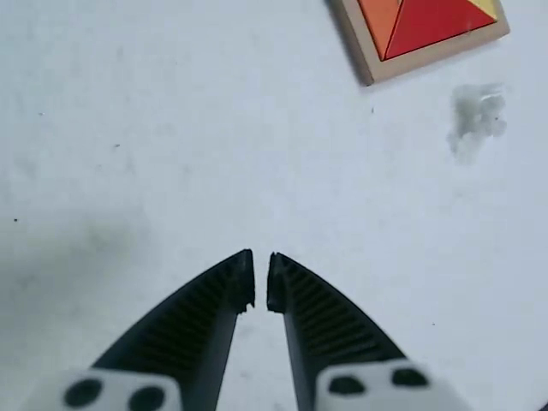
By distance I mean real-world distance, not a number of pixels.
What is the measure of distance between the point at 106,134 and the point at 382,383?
0.16 meters

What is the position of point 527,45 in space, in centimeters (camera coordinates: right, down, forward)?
(18.7, -12.2, 29.4)

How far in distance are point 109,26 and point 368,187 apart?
160mm

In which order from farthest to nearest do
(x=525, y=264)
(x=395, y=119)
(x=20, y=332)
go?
(x=525, y=264), (x=395, y=119), (x=20, y=332)

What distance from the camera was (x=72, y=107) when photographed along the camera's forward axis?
176 millimetres

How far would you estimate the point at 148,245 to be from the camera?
18.3 centimetres

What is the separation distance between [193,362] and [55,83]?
0.15 metres

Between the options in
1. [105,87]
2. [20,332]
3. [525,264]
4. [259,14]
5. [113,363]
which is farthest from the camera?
[525,264]

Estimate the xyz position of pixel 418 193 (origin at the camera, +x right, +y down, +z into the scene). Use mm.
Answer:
(86, -8, 245)

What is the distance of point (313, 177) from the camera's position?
21.8 centimetres

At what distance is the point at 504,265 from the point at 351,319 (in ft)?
0.71

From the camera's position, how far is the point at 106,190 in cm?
17.8

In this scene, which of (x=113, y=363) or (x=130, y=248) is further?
(x=130, y=248)

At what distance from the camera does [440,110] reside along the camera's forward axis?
0.26m

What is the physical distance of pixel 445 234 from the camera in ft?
0.82

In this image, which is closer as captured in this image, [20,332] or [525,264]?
[20,332]

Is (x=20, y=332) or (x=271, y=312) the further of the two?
(x=271, y=312)

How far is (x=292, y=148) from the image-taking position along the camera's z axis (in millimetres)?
214

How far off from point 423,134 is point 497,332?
14.1 cm

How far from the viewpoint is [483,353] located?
25.4 centimetres

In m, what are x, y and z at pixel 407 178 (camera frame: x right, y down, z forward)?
(0.078, -0.017, 0.243)

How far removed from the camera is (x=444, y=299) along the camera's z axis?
24.6 cm

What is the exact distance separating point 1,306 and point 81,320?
0.104ft
